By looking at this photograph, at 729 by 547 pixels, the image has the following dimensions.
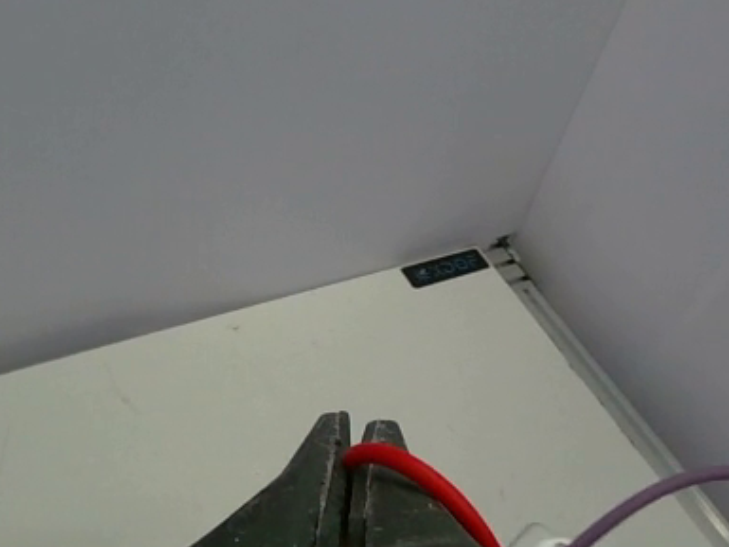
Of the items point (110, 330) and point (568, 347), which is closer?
point (110, 330)

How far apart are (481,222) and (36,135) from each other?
512mm

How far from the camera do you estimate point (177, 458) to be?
65.1 cm

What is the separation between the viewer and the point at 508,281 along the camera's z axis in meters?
0.90

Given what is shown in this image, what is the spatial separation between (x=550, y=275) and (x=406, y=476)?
2.741 ft

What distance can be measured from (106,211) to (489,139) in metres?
0.39

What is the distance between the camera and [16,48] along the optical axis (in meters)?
0.50

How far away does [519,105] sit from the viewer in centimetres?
77.3

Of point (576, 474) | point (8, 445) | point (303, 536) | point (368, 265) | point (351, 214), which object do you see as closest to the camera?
point (303, 536)

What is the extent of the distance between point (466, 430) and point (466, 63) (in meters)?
0.35

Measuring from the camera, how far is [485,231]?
0.91 m

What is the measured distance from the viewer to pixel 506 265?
92.2 centimetres

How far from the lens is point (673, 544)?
2.224 feet

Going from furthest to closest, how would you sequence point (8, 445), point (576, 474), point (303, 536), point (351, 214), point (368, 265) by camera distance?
point (368, 265) > point (351, 214) > point (576, 474) > point (8, 445) > point (303, 536)

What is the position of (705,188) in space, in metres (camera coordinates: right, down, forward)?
(0.321, -0.080, 0.699)

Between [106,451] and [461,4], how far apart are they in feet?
1.60

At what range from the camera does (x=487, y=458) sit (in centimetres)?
70.8

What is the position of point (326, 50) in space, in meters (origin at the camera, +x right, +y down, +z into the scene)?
(-0.029, -0.176, 0.614)

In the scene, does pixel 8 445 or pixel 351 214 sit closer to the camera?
pixel 8 445

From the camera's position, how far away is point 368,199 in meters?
0.77

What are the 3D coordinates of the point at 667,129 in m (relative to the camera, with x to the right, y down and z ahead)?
(0.293, -0.138, 0.724)

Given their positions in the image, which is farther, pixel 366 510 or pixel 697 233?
pixel 697 233

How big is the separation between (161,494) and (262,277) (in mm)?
246
